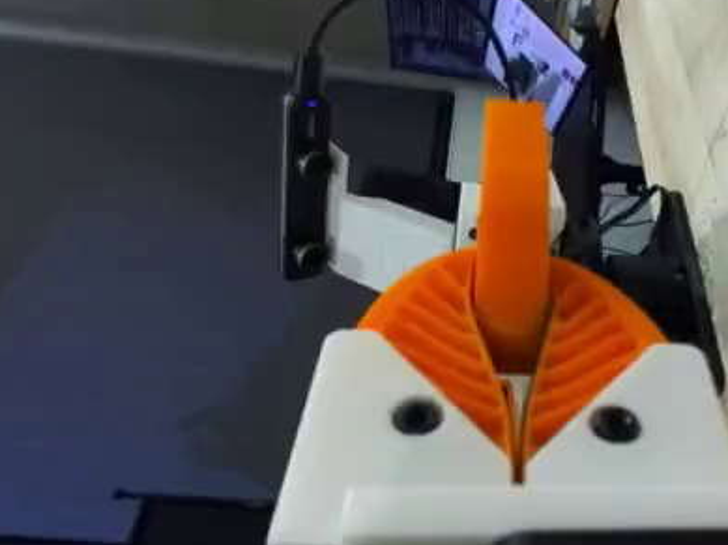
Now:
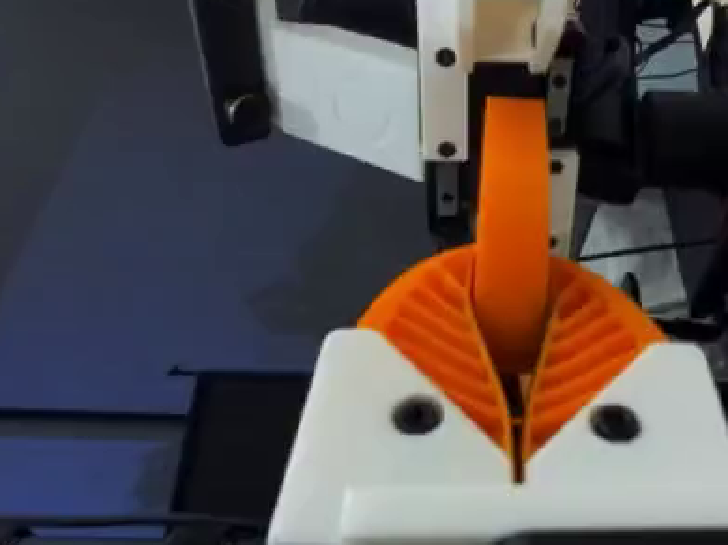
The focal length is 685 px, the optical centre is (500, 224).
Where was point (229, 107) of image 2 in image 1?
[298, 252]
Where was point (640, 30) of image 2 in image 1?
[605, 200]
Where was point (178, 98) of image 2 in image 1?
[158, 216]
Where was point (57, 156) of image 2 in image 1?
[28, 265]
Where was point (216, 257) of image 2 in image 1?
[176, 375]
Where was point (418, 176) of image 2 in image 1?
hidden
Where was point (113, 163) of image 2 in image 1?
[84, 276]
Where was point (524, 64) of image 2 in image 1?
hidden
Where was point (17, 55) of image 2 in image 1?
[4, 166]
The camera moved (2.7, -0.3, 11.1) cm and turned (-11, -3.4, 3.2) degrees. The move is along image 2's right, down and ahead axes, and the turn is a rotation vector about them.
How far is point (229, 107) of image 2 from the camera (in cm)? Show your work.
In image 1: (298, 252)
Lens distortion: small
With the camera's turn undone = (298, 252) rotated by (11, 3.4, -3.2) degrees = (338, 130)
Parallax in x = 338 - 229 = 109 px
Pixels from centre = 338 - 500 = -162 px
Depth = (focal length · move right - pixels from centre · move ahead) / parallax = (685 · 2.7 - (-162) · 11.1) / 109 = (1849.5 - (-1798.2)) / 109 = 3647.7 / 109 = 33.5 cm
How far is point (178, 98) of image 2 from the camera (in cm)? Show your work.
In image 1: (158, 216)
Lens distortion: small
With the camera's turn undone = (158, 216) rotated by (11, 3.4, -3.2) degrees = (198, 103)
Parallax in x = 198 - 178 = 20 px
Pixels from centre = 198 - 500 = -302 px
Depth = (focal length · move right - pixels from centre · move ahead) / parallax = (685 · 2.7 - (-302) · 11.1) / 20 = (1849.5 - (-3352.2)) / 20 = 5201.7 / 20 = 260.1 cm
